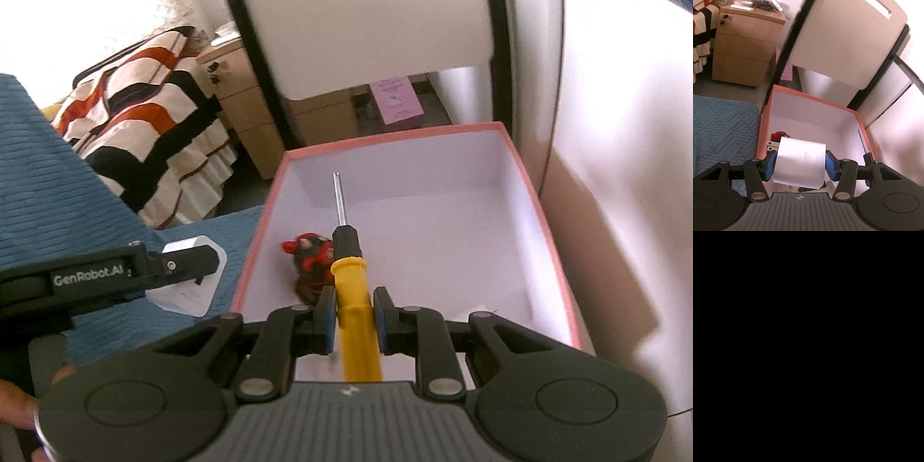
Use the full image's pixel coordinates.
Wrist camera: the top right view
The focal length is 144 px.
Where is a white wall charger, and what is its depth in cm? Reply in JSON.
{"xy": [800, 162], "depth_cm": 13.0}
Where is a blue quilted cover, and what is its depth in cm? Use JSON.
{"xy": [696, 124], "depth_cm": 32.6}
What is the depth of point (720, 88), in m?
0.94
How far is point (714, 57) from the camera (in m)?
0.78
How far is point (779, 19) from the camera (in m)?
0.68
